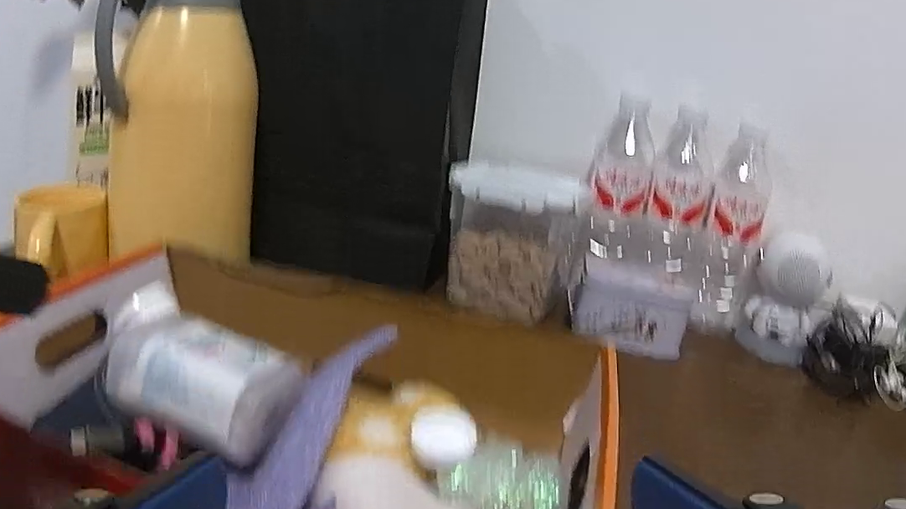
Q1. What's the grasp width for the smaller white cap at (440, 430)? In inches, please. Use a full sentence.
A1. The span of the smaller white cap at (440, 430) from edge to edge is 1.2 inches.

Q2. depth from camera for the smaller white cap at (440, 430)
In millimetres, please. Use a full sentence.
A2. Measured from the camera, the smaller white cap at (440, 430) is 277 millimetres away.

